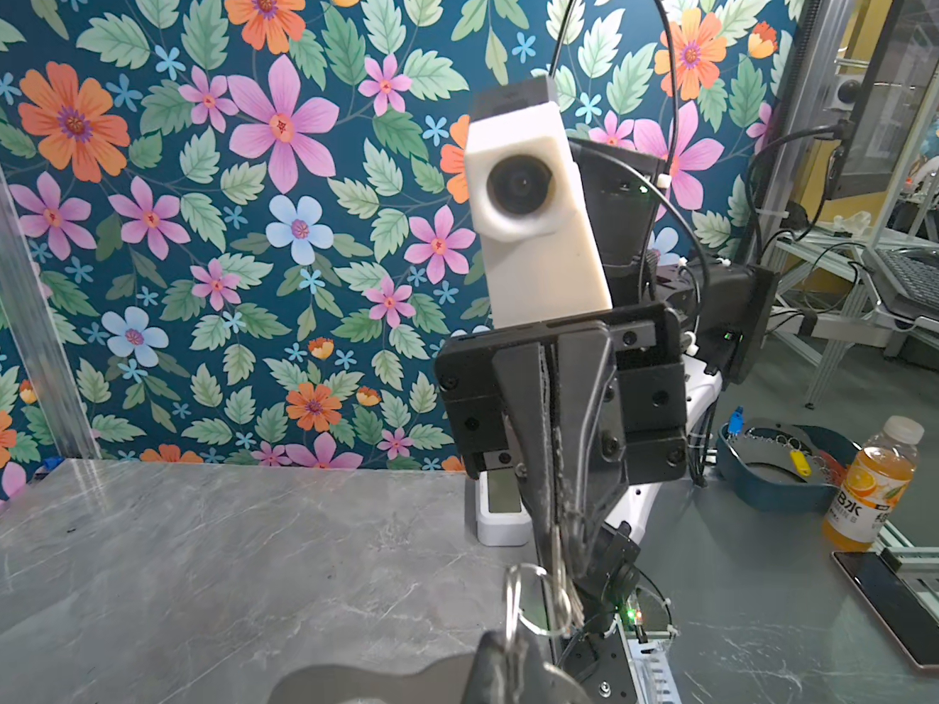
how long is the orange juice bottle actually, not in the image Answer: 8.0in.
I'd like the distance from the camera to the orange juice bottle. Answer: 25.6in.
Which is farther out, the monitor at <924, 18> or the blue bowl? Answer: The blue bowl.
